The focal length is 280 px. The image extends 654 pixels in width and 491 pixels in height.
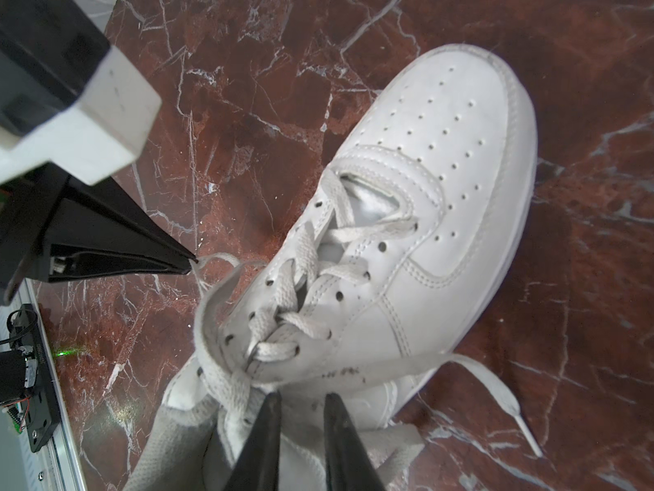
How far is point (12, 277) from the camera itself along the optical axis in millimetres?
97

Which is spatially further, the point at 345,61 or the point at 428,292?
the point at 345,61

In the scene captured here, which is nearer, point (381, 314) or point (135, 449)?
point (381, 314)

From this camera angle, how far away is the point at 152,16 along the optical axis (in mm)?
337

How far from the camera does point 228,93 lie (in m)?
0.262

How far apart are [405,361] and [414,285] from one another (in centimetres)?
2.9

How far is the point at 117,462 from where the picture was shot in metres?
0.270

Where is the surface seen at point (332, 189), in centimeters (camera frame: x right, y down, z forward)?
(0.1, -2.2, 11.7)

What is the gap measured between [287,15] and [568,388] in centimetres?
30.7

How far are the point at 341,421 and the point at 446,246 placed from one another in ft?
0.241

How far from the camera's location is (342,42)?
0.214 m

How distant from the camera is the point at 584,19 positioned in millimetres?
156

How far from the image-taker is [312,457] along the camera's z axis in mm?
96

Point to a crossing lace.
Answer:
(363, 368)

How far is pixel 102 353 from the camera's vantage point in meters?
0.304

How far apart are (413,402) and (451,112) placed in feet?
0.473

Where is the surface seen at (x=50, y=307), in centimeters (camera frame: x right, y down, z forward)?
(-41.6, 8.6, 37.4)

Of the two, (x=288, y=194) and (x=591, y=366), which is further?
(x=288, y=194)
